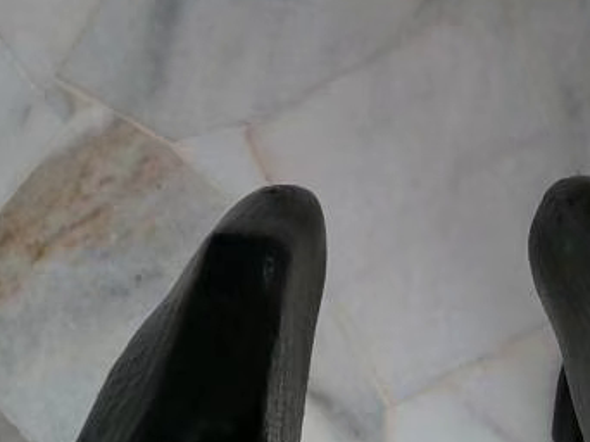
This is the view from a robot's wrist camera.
Along the viewing direction, how far away is the point at x=33, y=244, in centimetres? Digits only.
83
The point at x=54, y=31 is how far from the camera, in centimetres? Digits only.
87
What's the distance from my viewpoint to the pale marble floor at x=394, y=61, in centimetres? Digits only.
73
Could you check if the point at x=304, y=109 is closer to the camera than 100 centimeters? Return a boolean.
True
